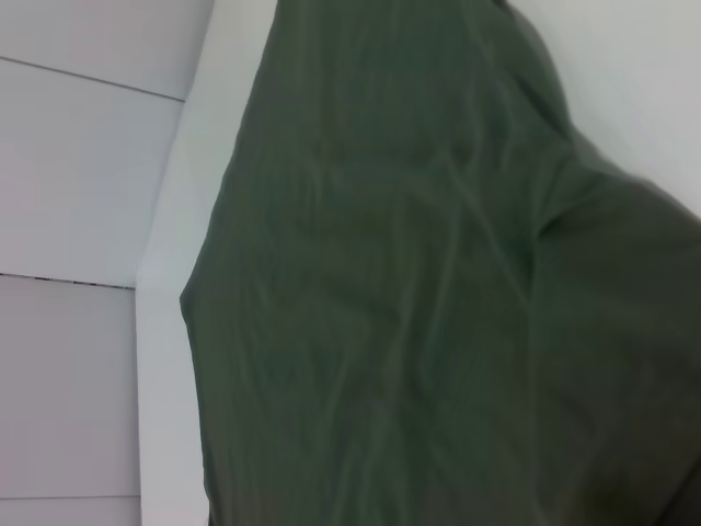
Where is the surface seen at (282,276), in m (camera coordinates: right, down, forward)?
(-0.060, 0.010, 0.526)

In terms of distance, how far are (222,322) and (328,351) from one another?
26.6 cm

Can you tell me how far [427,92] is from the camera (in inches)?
13.94

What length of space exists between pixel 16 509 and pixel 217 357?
17.99 inches

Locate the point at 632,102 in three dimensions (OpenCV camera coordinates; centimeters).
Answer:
(9.7, -5.7, 23.7)

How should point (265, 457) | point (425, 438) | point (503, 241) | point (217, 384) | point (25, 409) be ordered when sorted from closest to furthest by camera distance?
point (503, 241) < point (425, 438) < point (265, 457) < point (217, 384) < point (25, 409)

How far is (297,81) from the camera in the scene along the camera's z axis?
0.547 m

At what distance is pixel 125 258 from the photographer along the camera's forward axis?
1.186 metres

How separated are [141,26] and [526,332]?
0.802m

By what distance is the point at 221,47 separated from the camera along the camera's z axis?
0.821 meters

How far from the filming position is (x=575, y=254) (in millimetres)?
236

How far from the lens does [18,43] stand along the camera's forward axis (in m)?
0.867

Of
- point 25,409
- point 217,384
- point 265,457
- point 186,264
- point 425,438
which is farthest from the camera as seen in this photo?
point 25,409

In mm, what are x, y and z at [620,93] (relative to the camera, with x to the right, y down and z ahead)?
(95, -62, 242)

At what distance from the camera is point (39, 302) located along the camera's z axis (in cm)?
113.7

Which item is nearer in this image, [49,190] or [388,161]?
[388,161]

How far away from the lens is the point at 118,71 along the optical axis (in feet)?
3.049

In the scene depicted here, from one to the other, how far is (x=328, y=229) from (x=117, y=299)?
0.866 m

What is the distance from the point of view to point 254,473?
20.84 inches

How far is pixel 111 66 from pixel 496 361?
82.1 cm

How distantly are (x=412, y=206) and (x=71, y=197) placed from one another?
33.95 inches

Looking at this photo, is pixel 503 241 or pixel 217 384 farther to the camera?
pixel 217 384

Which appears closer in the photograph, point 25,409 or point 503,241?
point 503,241
